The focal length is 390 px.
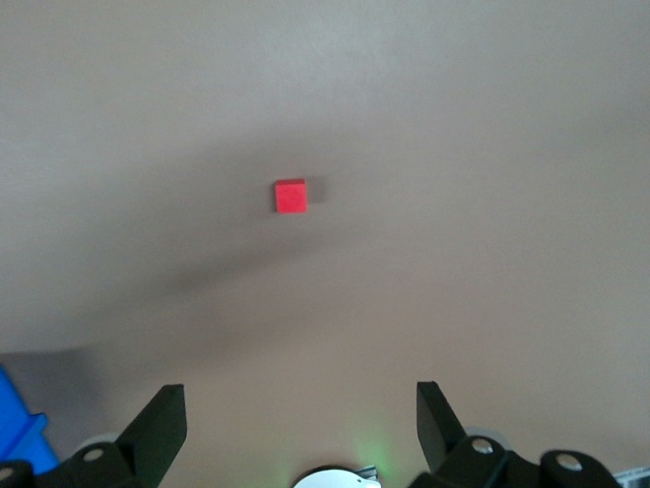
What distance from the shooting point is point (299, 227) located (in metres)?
0.528

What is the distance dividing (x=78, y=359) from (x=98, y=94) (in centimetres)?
37.4

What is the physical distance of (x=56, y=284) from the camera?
0.525 m

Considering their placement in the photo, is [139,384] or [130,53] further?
[139,384]

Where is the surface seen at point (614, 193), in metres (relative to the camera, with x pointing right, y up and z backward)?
(0.407, 0.074, -0.552)

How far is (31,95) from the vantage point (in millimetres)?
444

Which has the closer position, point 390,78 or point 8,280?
point 390,78

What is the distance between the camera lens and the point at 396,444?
0.683 meters

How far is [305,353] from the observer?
0.599 meters

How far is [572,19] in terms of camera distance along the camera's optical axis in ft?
1.531

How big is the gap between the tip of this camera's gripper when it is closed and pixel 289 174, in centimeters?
37.3

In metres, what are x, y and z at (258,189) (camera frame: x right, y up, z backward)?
(-0.089, 0.072, -0.506)

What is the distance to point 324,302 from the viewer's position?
572 mm

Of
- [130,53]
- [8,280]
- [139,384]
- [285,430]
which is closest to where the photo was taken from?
[130,53]

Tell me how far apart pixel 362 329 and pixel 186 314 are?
0.257m

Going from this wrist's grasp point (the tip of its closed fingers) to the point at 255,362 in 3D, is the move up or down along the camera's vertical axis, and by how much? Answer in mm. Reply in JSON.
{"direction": "down", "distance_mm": 118}

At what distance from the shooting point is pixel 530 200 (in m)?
0.544

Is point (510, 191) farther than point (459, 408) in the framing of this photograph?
No

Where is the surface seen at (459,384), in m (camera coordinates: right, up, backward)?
(0.219, -0.230, -0.648)

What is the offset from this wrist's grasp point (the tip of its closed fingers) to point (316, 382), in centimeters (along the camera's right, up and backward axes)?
(-0.7, -15.7, -45.7)

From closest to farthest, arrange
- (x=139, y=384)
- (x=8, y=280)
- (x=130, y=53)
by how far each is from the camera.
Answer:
(x=130, y=53) → (x=8, y=280) → (x=139, y=384)

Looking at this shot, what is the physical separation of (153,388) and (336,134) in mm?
464

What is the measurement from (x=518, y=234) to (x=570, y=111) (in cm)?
17.3

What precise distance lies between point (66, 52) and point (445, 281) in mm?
553

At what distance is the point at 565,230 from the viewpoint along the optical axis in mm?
565

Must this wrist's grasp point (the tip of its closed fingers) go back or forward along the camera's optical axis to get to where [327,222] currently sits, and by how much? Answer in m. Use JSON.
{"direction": "forward", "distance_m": 0.366}

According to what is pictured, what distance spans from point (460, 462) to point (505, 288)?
1.790 feet
